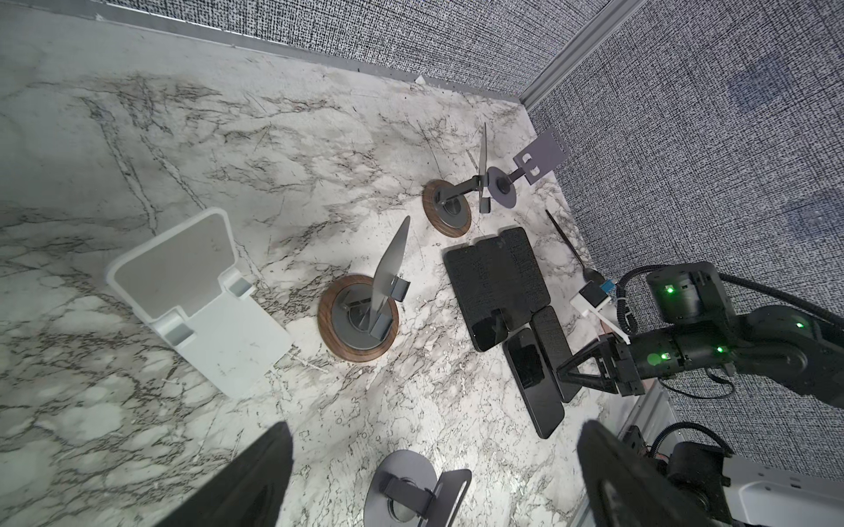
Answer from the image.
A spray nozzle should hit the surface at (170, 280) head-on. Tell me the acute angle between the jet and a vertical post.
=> About 78 degrees
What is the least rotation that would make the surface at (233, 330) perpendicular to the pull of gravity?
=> About 1 degree
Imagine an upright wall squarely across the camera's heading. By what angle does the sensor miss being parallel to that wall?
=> About 51 degrees
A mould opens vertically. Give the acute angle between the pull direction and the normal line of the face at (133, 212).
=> About 0 degrees
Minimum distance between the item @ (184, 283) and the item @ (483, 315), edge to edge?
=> About 8.9 in
